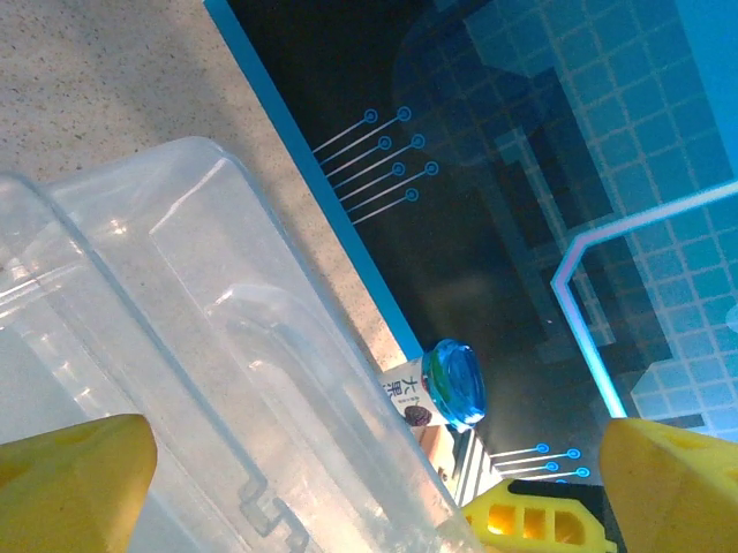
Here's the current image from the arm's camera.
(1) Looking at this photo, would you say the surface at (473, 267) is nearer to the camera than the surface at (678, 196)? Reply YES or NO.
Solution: NO
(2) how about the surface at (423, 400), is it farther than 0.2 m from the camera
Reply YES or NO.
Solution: YES
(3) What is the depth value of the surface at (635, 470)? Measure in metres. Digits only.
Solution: 0.081
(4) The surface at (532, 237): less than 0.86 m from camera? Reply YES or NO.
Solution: YES
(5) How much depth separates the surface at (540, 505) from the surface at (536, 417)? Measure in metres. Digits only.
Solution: 0.482
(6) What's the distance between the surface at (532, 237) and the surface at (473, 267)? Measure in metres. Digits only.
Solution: 0.084
